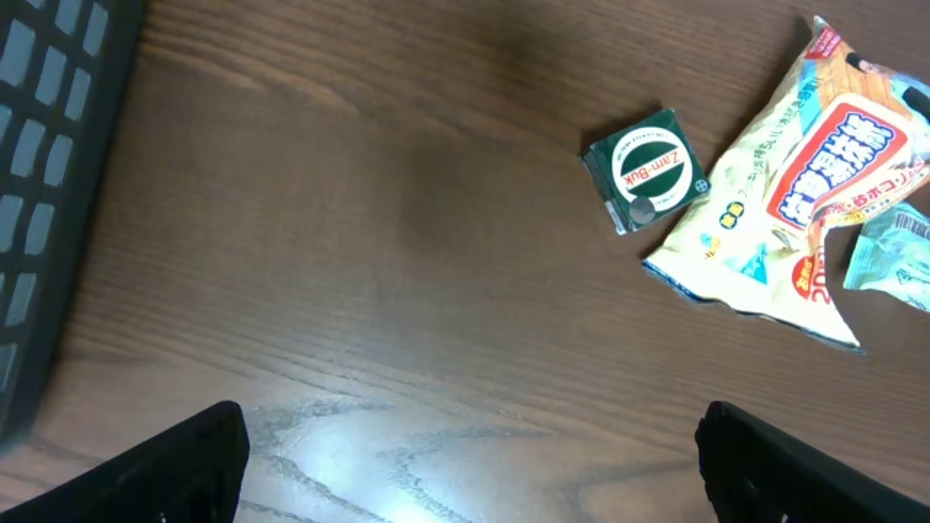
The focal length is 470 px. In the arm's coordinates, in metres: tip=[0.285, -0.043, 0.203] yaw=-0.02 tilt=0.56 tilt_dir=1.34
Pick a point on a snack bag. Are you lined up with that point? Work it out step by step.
Snack bag: at (821, 164)
Going straight down, the gripper lands at: (423, 344)
Error right in the picture ≈ 0.242 m
Error up in the picture ≈ 0.114 m
Picture right, in the arm's axes = (cos(yaw), sin(yaw)) = (cos(-0.02), sin(-0.02)) = (1.000, -0.020)
Picture up, in the arm's axes = (-sin(yaw), cos(yaw)) = (0.020, 1.000)
Move = error right × picture right + error up × picture up = 0.242 × (1.000, -0.020) + 0.114 × (0.020, 1.000) = (0.244, 0.109) m
New position = tip + move = (0.285, -0.043) + (0.244, 0.109) = (0.529, 0.066) m
Length of the move = √(0.244² + 0.109²) = 0.267 m
Lined up (within 0.02 m)? 0.267 ≥ 0.02, so no
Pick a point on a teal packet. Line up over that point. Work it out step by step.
Teal packet: at (890, 266)
Going straight down, the gripper lands at: (423, 344)
Error right in the picture ≈ 0.339 m
Error up in the picture ≈ 0.057 m
Picture right, in the arm's axes = (cos(yaw), sin(yaw)) = (cos(-0.02), sin(-0.02)) = (1.000, -0.020)
Picture up, in the arm's axes = (-sin(yaw), cos(yaw)) = (0.020, 1.000)
Move = error right × picture right + error up × picture up = 0.339 × (1.000, -0.020) + 0.057 × (0.020, 1.000) = (0.340, 0.050) m
New position = tip + move = (0.285, -0.043) + (0.340, 0.050) = (0.625, 0.007) m
Length of the move = √(0.340² + 0.050²) = 0.344 m
Lined up before moving (within 0.02 m)? 0.344 ≥ 0.02, so no
